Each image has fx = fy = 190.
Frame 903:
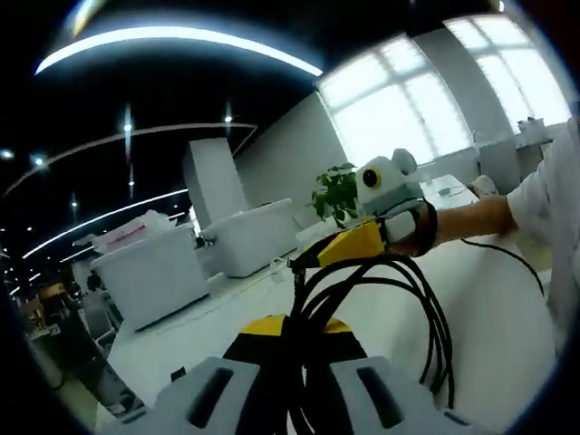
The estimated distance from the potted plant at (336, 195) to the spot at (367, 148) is 1.79 m.
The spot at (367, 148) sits 2.33 m from the camera.
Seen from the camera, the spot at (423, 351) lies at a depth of 0.13 m.
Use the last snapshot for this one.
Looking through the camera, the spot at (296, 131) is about 3.00 m away.
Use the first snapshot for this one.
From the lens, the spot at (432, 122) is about 1.64 m away.
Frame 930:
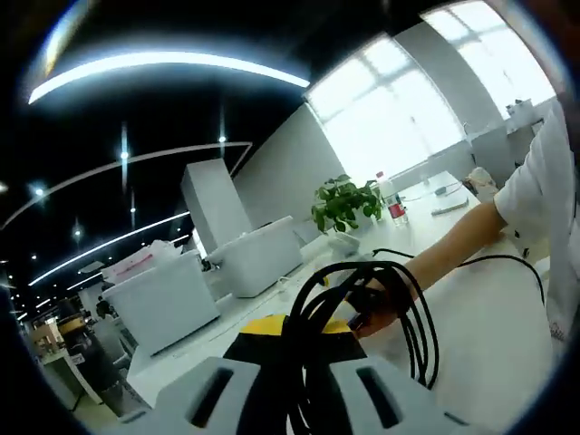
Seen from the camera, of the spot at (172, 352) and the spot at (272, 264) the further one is the spot at (272, 264).
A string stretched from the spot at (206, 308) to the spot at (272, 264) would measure 0.34 m.
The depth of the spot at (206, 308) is 0.60 m.
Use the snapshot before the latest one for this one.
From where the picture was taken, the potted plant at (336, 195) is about 0.96 m away.
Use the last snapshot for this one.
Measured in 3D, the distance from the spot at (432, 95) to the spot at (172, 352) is 3.04 m.
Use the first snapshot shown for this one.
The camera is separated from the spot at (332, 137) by 2.60 m.
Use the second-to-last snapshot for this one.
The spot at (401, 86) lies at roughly 1.71 m from the camera.
